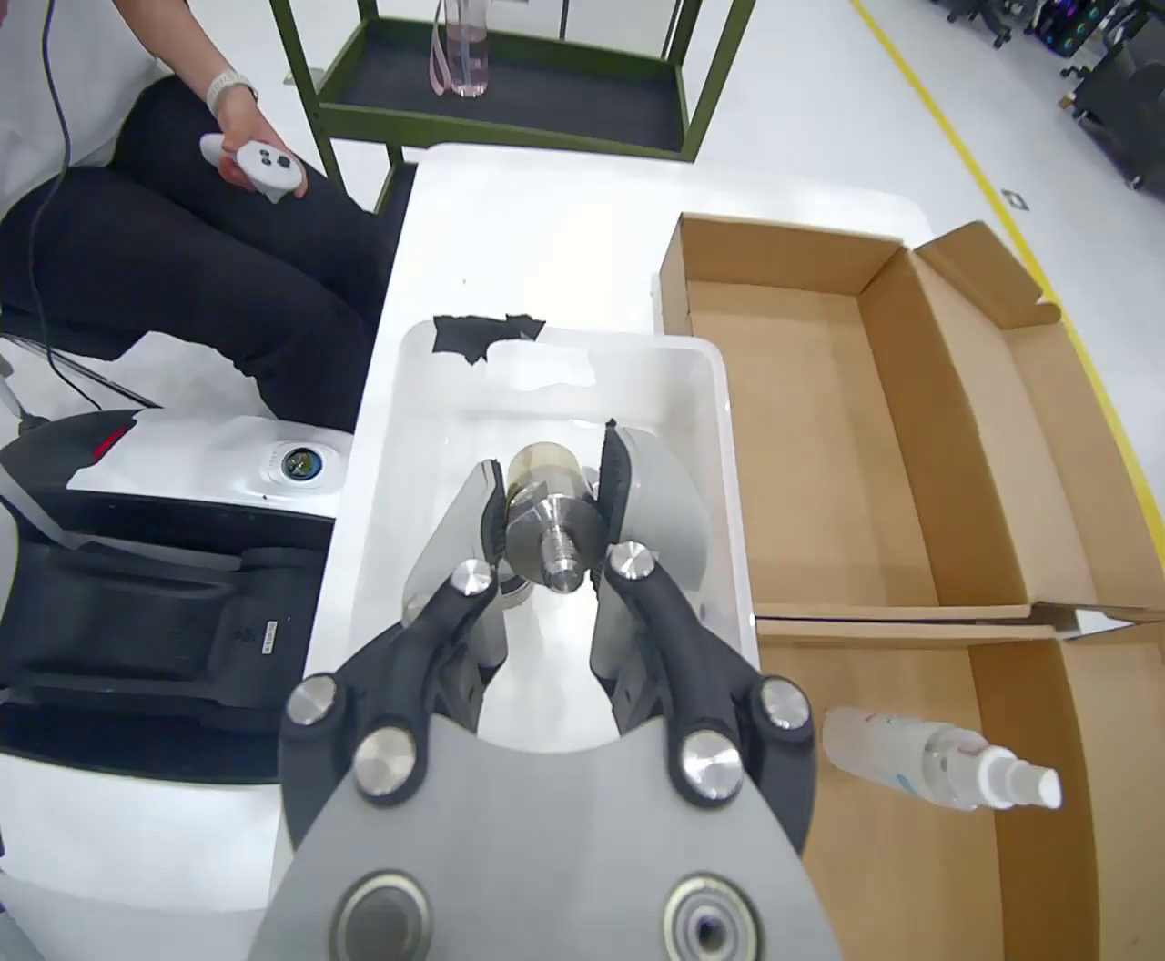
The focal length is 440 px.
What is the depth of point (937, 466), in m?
0.326
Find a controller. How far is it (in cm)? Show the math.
Location: (273, 171)
Opposite edges: (207, 133), (296, 188)
Size in the image = sqrt((296 - 207)^2 + (188 - 133)^2) = 105 px
Actual size: about 11.9 cm
Distance from the camera = focal length * actual size / size in the image = 440 * 11.9 / 105 = 49.9 cm
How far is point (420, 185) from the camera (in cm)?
44.6
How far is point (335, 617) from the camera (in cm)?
28.3
